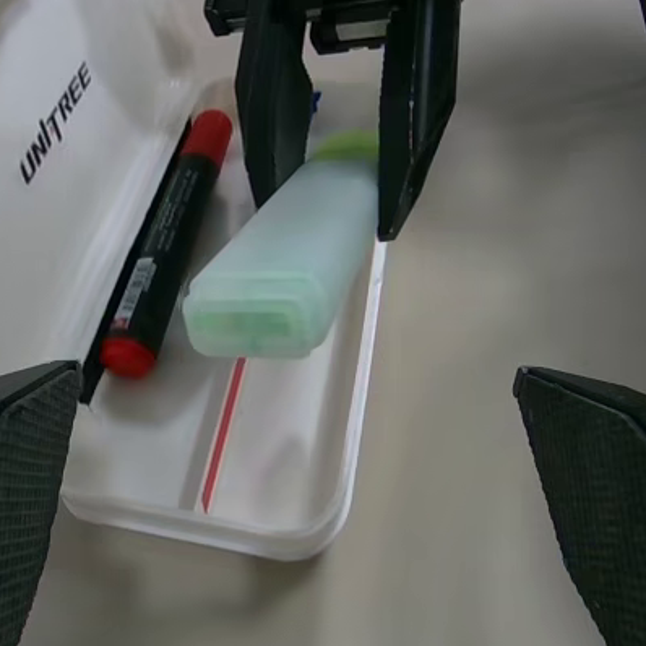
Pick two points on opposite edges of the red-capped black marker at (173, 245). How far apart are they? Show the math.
Physical size ≈ 1.6 cm
Edge pixels: (146, 234), (191, 252)
Size in pixels = √((191 - 146)² + (252 - 234)²) = 48 px
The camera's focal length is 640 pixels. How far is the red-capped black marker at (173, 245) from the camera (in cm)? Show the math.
Distance = focal length · physical size / size in pixels = 640 · 1.6 / 48 = 21.3 cm
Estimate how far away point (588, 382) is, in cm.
8.9
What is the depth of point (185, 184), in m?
0.231
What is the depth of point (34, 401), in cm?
8.2
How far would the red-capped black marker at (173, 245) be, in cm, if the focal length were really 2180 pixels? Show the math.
Distance = focal length · physical size / size in pixels = 2180 · 1.6 / 48 = 72.7 cm
